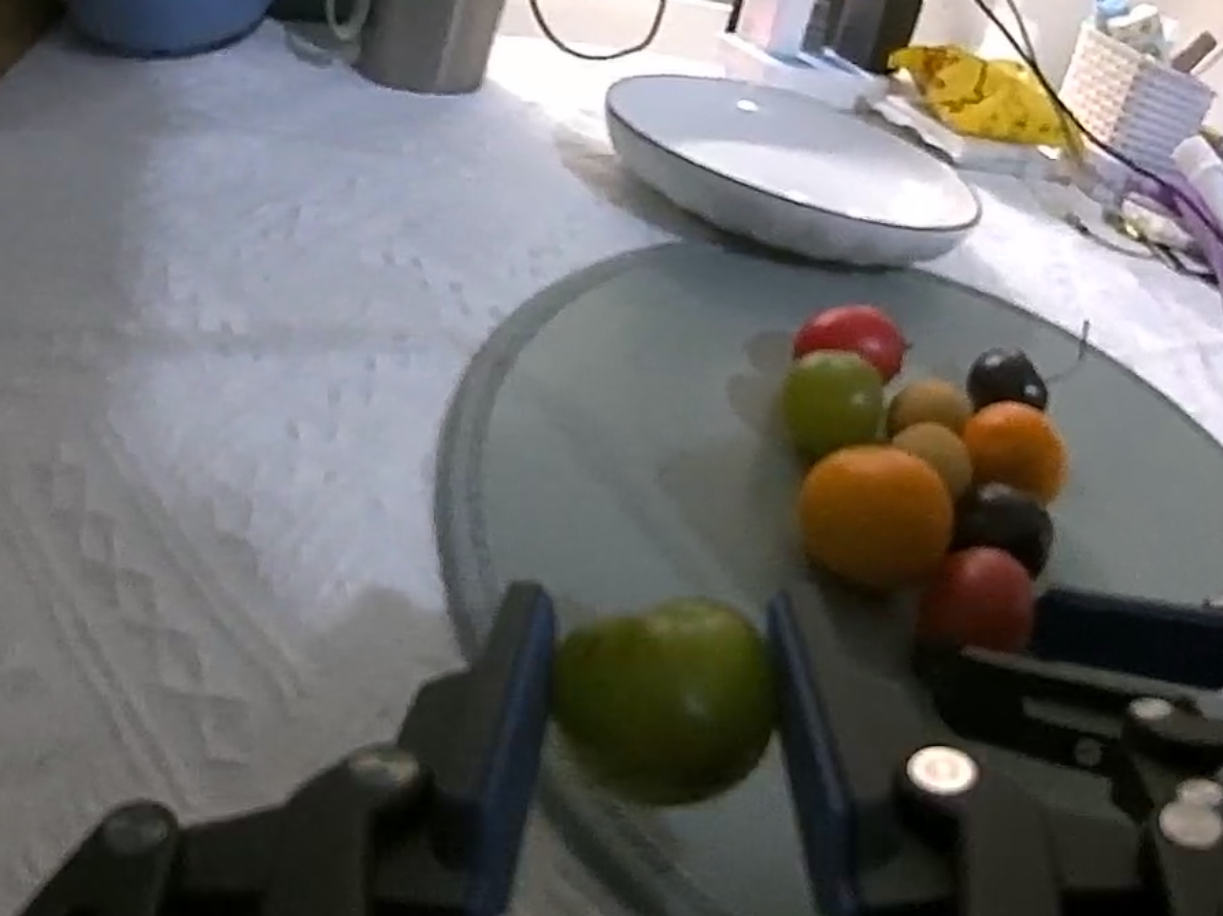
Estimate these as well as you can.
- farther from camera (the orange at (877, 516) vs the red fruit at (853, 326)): red fruit
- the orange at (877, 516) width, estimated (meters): 0.035
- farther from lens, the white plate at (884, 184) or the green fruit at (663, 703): white plate
